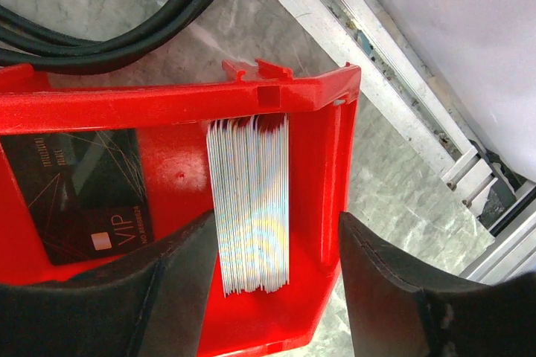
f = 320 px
Input: In the direction the gripper is pointing, how far off is the dark grey VIP card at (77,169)?
a) 5 mm
b) 45 mm
c) 10 mm
d) 21 mm
Output: d)
Input: What direction, left or right, puts the gripper in line with the dark grey VIP card?
a) left
b) right
Output: a)
